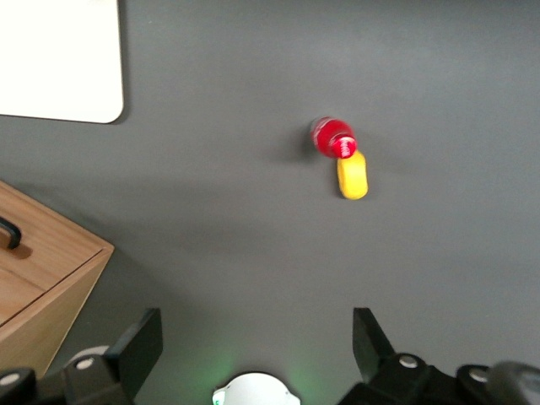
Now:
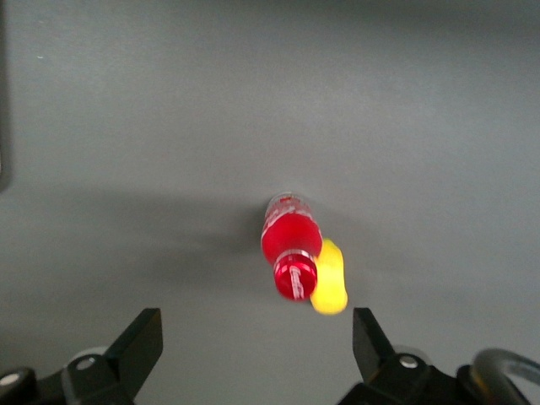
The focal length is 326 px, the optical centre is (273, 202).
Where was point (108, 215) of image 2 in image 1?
[198, 136]
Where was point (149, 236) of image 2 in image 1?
[227, 150]
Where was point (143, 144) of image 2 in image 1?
[223, 83]
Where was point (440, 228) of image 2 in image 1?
[433, 139]
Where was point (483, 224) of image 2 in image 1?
[463, 136]
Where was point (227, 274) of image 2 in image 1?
[281, 177]
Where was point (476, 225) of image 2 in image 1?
[458, 137]
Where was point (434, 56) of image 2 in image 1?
[431, 11]
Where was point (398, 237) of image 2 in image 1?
[402, 147]
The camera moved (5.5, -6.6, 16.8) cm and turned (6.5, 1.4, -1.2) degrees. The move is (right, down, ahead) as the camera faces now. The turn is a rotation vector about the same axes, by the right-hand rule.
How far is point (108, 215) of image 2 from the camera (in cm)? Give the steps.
Match in image 1: (198, 136)
Lens distortion: small
Without the rotation = (198, 136) rotated by (-6.5, -1.4, 1.2) degrees = (192, 172)
Disparity in x = 192 - 108 = 84 px
Pixels from centre = 192 - 273 = -81 px
Depth = (focal length · move right - pixels from centre · move ahead) / disparity = (326 · 5.5 - (-81) · 16.8) / 84 = (1793 - (-1360.8)) / 84 = 3153.8 / 84 = 37.5 cm
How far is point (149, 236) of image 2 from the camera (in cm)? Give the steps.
Match in image 1: (227, 150)
Lens distortion: small
Without the rotation = (227, 150) rotated by (-6.5, -1.4, 1.2) degrees = (220, 186)
Disparity in x = 220 - 149 = 71 px
Pixels from centre = 220 - 273 = -53 px
Depth = (focal length · move right - pixels from centre · move ahead) / disparity = (326 · 5.5 - (-53) · 16.8) / 71 = (1793 - (-890.4)) / 71 = 2683.4 / 71 = 37.8 cm
